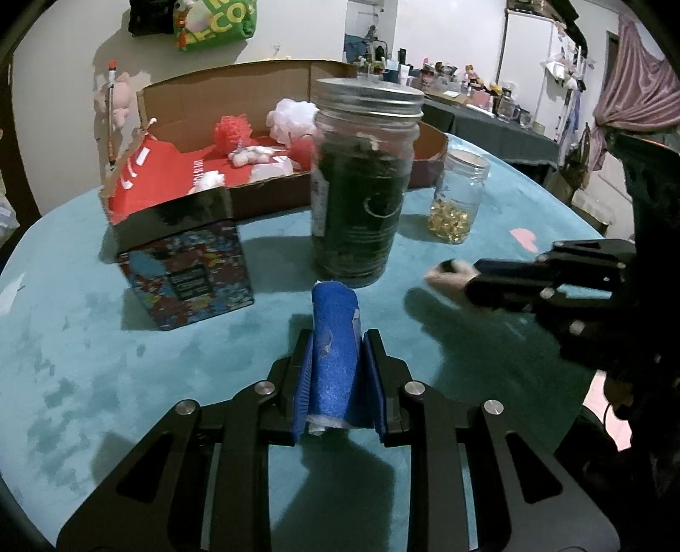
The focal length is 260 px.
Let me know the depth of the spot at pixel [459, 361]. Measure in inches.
about 5.5 in
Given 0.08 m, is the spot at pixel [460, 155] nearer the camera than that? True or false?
false
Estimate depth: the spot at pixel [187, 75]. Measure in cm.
about 26.6 cm
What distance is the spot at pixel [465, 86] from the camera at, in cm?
about 108.3 cm
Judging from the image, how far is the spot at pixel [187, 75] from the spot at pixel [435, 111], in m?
about 0.807 m
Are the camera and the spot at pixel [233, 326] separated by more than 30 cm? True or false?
false
